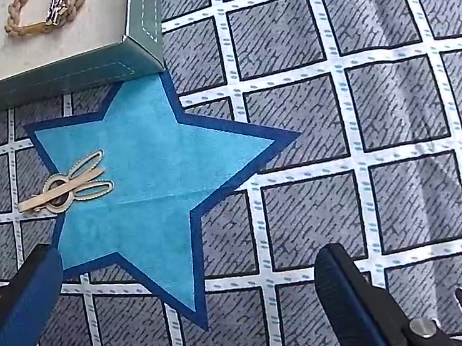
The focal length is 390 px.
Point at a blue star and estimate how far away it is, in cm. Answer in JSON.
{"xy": [170, 163], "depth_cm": 16.5}
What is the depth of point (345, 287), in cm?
8.8
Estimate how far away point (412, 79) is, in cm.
13.2
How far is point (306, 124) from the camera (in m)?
0.146
